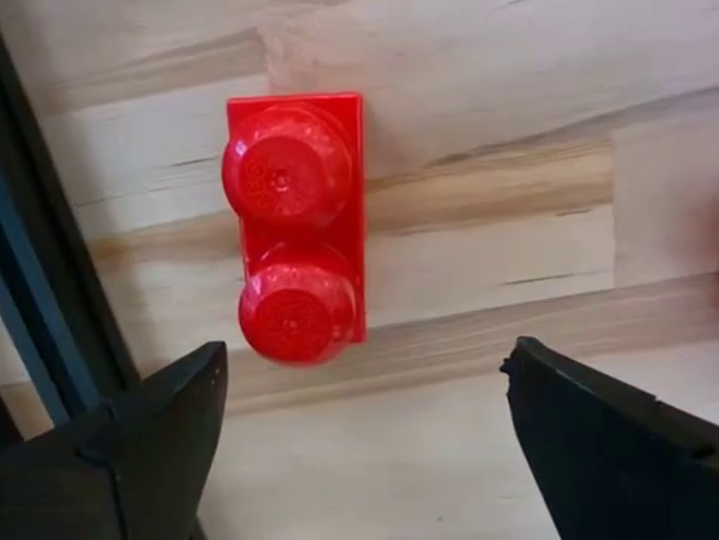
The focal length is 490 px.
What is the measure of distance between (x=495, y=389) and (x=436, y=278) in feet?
0.138

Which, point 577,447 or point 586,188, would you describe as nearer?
point 577,447

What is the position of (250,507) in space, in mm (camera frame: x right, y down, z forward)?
(-40, 88, 175)

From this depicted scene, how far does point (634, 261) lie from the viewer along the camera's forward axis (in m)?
0.139

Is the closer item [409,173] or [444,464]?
[409,173]

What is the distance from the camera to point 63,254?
132 millimetres

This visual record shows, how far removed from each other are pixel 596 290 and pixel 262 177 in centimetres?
10.1

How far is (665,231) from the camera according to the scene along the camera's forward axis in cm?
13.6

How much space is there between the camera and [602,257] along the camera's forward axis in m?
0.139

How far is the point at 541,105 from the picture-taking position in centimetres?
12.5

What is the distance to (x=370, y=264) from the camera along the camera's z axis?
140mm

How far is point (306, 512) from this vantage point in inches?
6.89

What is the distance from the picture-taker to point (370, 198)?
13.4cm

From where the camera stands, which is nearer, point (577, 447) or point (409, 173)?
point (577, 447)

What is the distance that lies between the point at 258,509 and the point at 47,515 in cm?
14.5

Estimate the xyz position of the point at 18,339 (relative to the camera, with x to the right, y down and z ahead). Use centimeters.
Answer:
(-9.7, 2.0, 12.9)

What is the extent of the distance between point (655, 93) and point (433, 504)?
14.2cm
